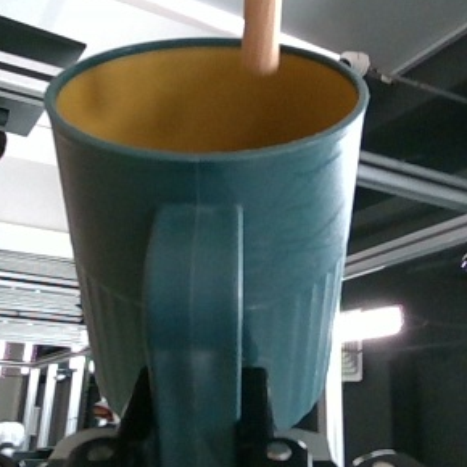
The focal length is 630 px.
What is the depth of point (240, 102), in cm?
19.8
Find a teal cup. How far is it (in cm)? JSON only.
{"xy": [206, 173], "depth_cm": 12.4}
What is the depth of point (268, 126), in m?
0.200
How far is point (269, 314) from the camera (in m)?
0.144
